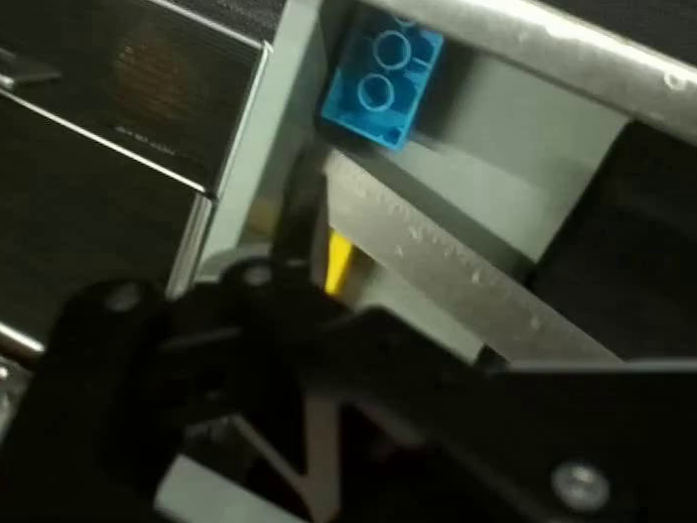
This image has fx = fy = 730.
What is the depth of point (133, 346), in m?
0.095
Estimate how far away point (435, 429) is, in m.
0.076
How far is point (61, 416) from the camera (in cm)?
8.3
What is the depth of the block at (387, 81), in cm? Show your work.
True span: about 3.1 cm
Edge pixels: (338, 62), (423, 95)
Span in the image = sqrt((423 - 338)^2 + (95 - 62)^2) = 91 px
Depth = focal length * true span / span in the image = 730 * 3.1 / 91 = 24.9 cm
